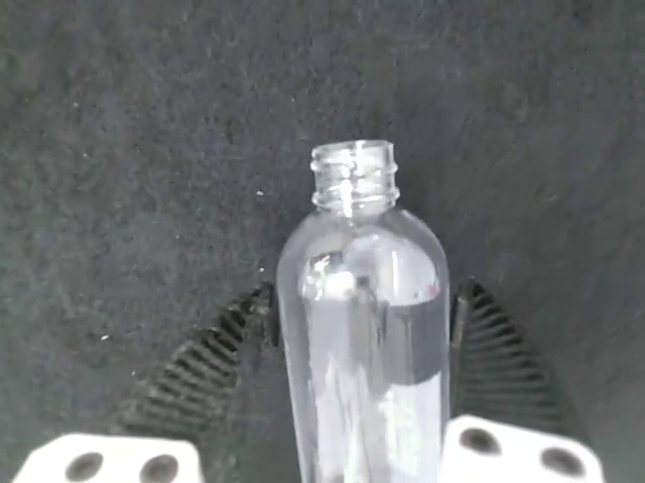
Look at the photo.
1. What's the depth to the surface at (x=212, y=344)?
Roughly 10.4 centimetres.
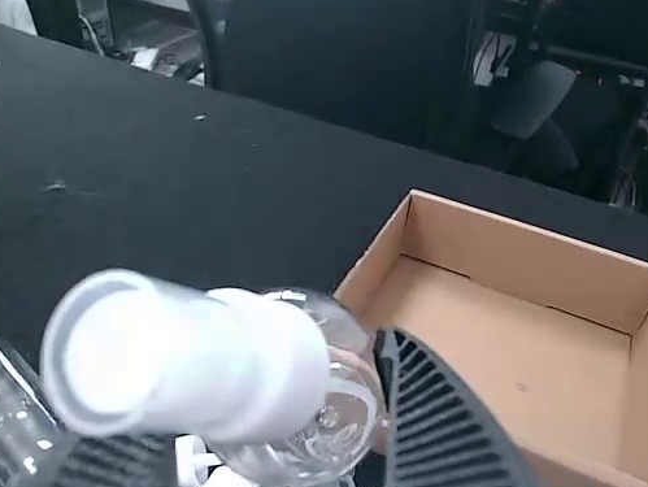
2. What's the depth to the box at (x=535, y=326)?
Roughly 36.9 centimetres.
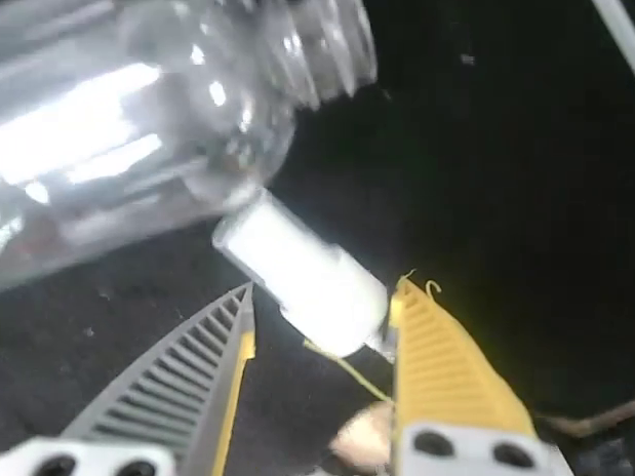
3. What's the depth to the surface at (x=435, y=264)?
Roughly 13.3 centimetres.
